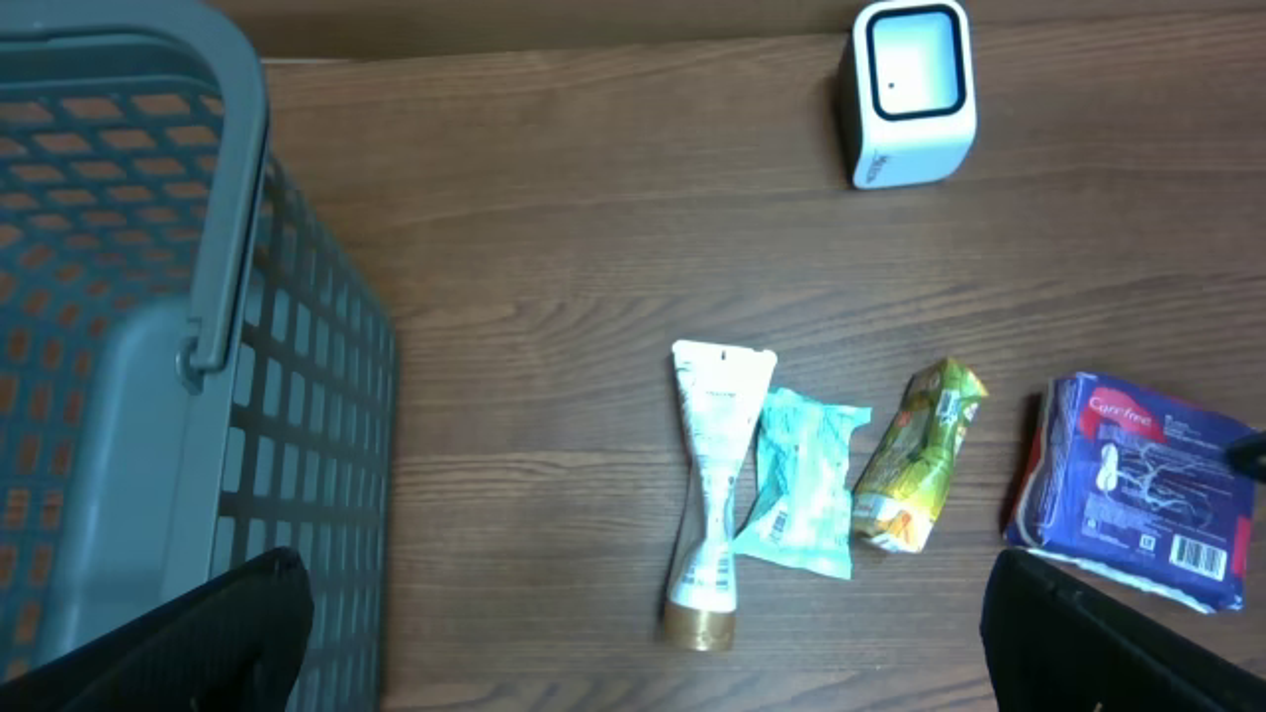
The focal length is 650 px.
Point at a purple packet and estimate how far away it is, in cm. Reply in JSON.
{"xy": [1136, 501], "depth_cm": 41.1}
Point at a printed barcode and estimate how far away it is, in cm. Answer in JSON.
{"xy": [1197, 556], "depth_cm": 40.3}
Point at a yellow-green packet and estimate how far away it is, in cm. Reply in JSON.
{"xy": [903, 485], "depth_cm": 42.2}
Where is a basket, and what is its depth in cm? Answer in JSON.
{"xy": [200, 337], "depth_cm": 23.0}
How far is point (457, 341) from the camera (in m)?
0.523
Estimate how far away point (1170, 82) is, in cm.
56.3
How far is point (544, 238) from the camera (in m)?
0.546
